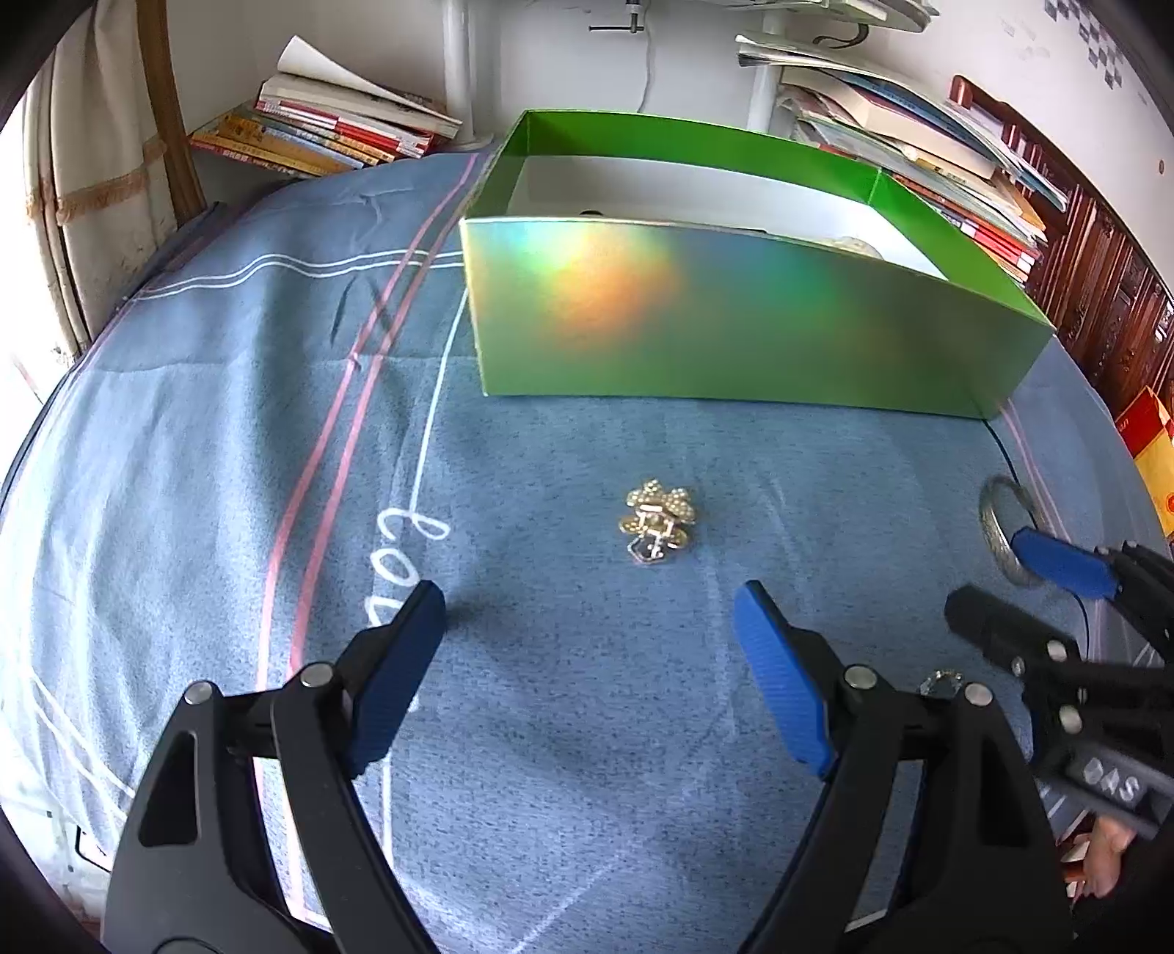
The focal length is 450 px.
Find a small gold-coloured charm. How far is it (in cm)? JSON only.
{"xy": [658, 518], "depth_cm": 12.9}
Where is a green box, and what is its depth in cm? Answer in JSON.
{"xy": [613, 303], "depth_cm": 13.4}
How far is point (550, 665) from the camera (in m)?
0.114
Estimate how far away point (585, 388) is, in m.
0.165
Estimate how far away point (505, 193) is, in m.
0.180
